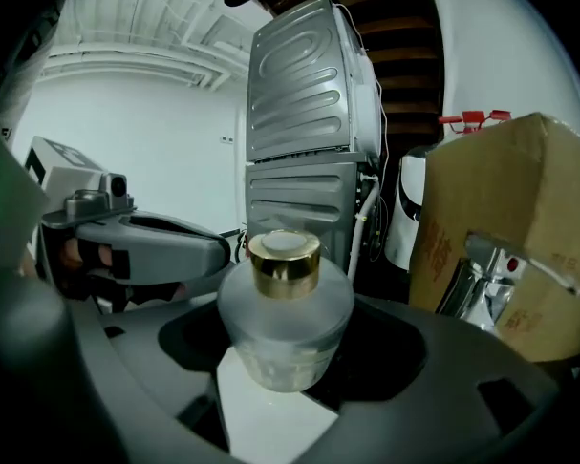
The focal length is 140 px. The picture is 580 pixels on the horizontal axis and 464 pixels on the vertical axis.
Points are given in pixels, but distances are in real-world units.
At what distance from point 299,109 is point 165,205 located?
1858mm

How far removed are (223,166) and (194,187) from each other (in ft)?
1.713

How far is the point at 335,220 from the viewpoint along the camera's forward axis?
1.392 ft

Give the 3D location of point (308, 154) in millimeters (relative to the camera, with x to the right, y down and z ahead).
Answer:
(61, -258, 440)

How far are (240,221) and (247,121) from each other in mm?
1972

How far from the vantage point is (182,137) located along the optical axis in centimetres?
133.9

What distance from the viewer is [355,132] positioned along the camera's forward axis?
348mm

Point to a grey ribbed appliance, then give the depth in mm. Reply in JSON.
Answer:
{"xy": [307, 126], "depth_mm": 398}

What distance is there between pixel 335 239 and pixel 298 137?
35.4cm

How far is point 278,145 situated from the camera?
18.91 inches

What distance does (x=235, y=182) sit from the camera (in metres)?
2.117

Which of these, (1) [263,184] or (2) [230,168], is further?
(2) [230,168]

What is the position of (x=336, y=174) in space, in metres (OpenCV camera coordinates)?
(0.136, -0.166, 0.388)

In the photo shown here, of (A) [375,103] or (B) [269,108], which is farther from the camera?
(B) [269,108]

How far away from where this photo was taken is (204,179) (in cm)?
173.1

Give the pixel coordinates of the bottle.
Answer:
(284,311)

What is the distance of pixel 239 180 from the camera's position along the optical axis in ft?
7.089

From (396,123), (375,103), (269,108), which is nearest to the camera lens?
(375,103)

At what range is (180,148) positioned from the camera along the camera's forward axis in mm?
1359
